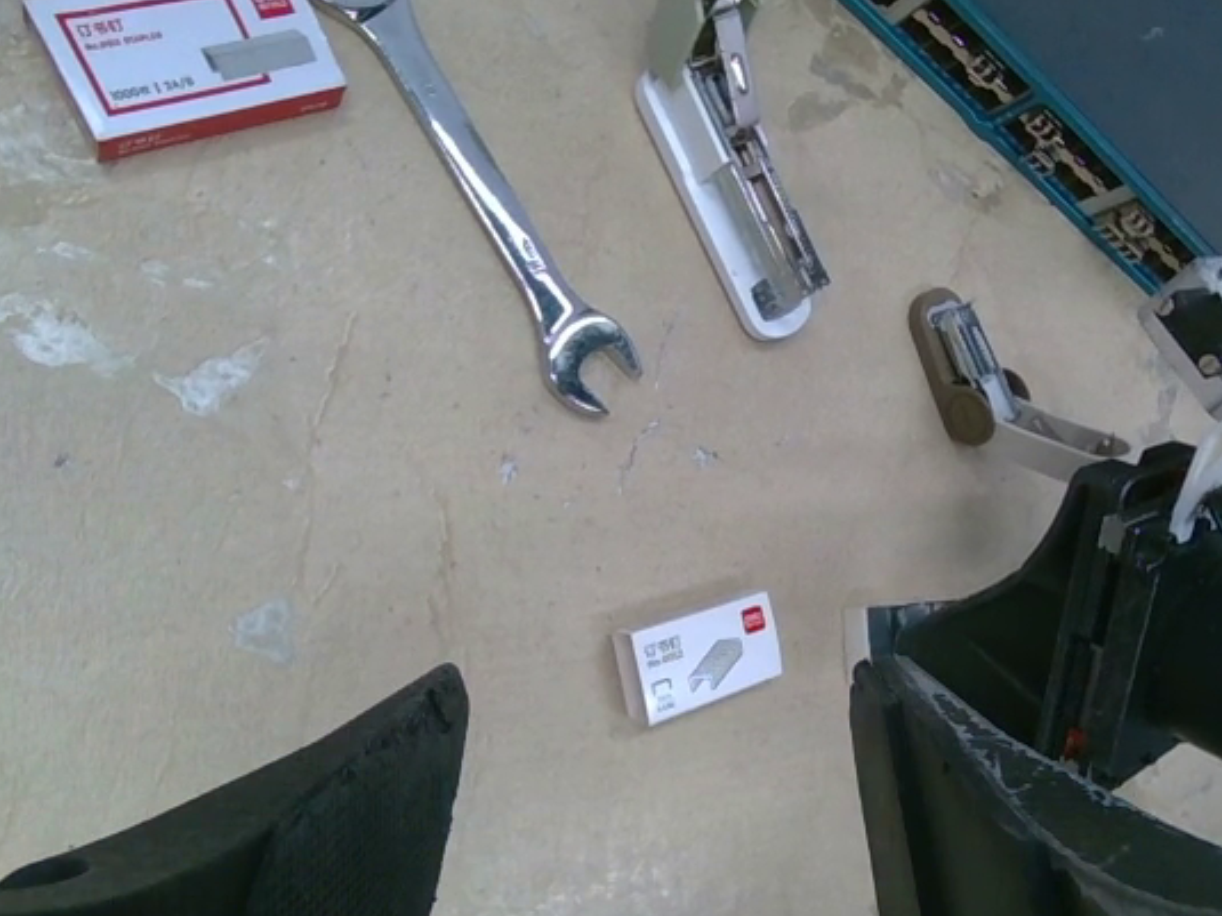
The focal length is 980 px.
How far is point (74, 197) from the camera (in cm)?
25.4
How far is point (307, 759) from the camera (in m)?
0.103
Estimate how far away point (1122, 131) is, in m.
0.425
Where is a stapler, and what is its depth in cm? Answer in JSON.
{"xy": [732, 161], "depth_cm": 33.5}
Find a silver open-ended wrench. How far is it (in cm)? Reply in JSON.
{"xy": [476, 172], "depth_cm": 30.9}
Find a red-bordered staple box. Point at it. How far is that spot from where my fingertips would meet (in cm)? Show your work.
Where the fingertips would meet: pixel (675, 678), depth ≈ 14.8 cm
Red-bordered staple box: pixel (183, 51), depth ≈ 25.8 cm
Ahead = object depth - fingertip depth = 25.8 - 14.8 = 11.0 cm
Right of the fingertips ≈ -13.7 cm
Down from the fingertips ≈ -14.7 cm
Total distance = sqrt(ahead^2 + right^2 + down^2) = sqrt(11.0^2 + (-13.7)^2 + (-14.7)^2) = 22.9 cm
